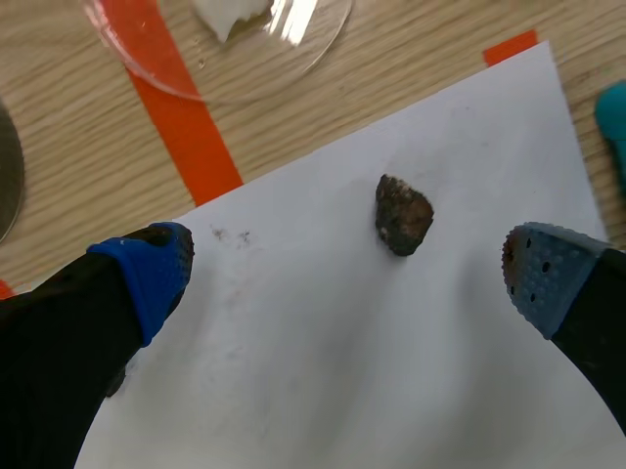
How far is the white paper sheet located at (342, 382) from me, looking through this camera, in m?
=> About 0.159 meters
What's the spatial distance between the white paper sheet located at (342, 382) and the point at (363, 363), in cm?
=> About 1.2 centimeters
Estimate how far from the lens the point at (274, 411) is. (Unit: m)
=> About 0.161 meters
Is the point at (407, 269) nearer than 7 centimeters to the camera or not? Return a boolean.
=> False
